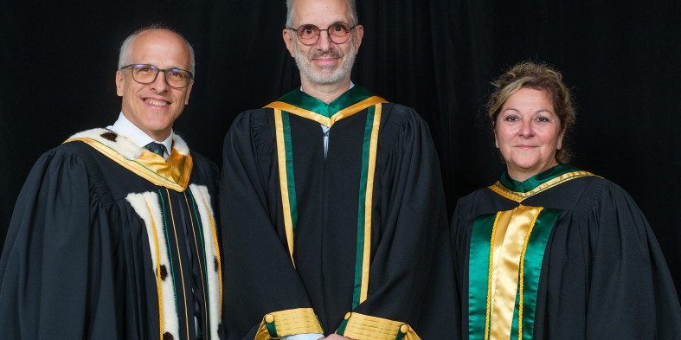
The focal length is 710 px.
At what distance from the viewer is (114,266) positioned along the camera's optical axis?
2148 millimetres

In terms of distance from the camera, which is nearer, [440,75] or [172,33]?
[172,33]

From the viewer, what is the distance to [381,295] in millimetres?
2196

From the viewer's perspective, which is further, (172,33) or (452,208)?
(452,208)

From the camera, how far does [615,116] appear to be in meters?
3.35

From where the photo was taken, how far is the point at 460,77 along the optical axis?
3424 mm

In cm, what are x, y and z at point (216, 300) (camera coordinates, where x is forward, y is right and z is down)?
(237, -41, 44)

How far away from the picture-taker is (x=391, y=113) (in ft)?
8.05

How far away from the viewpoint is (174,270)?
2.25m

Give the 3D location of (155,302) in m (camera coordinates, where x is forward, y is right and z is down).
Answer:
(2.19, -0.57, 0.41)

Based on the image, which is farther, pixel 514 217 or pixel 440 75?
pixel 440 75

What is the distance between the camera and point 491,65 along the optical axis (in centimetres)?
340

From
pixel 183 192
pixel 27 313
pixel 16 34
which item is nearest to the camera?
pixel 27 313

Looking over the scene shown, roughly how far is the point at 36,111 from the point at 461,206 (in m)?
1.96

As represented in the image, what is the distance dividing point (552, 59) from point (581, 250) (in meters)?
1.32

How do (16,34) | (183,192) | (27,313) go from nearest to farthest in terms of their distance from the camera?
1. (27,313)
2. (183,192)
3. (16,34)

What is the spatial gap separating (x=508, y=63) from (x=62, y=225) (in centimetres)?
221

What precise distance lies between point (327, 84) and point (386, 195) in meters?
0.45

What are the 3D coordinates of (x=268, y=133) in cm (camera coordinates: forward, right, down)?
(243, -25, -12)

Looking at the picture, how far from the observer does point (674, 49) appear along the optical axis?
331 cm

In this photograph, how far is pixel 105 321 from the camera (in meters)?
2.04

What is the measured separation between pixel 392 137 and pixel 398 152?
0.18 ft

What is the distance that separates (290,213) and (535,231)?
840mm
